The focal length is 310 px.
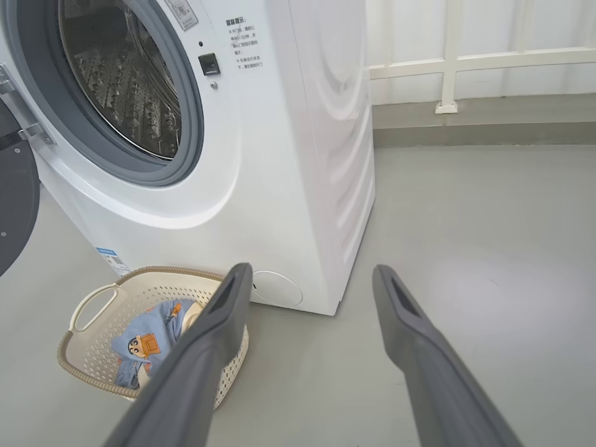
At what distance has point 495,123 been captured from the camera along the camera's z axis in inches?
35.92

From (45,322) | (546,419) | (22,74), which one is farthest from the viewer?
(45,322)

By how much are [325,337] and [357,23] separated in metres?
0.567

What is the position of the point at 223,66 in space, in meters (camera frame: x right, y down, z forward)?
(-0.081, -0.173, 0.338)

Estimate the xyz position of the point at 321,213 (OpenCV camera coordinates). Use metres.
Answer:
(0.037, -0.014, 0.452)

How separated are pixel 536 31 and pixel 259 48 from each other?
103.7 centimetres

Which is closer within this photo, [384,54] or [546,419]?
[546,419]

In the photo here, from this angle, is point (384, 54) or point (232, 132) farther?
point (384, 54)

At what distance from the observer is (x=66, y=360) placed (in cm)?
47.2

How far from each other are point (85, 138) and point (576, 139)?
1203 mm

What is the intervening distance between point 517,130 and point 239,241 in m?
0.896

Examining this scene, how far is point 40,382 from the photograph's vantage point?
602mm

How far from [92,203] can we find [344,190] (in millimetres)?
483

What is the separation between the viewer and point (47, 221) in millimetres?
1186

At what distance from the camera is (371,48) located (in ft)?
3.502

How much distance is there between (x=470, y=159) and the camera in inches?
35.68

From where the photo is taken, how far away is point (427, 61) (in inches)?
39.06

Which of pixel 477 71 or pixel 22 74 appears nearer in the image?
pixel 22 74

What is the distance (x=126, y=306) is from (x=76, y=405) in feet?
0.618

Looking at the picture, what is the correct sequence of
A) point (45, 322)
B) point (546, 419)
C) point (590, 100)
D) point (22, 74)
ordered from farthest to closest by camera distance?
1. point (590, 100)
2. point (45, 322)
3. point (22, 74)
4. point (546, 419)

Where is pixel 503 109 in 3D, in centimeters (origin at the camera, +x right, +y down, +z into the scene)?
(67.2, -37.1, 97.8)

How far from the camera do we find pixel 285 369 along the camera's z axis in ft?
1.700

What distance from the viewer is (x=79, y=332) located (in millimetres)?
522
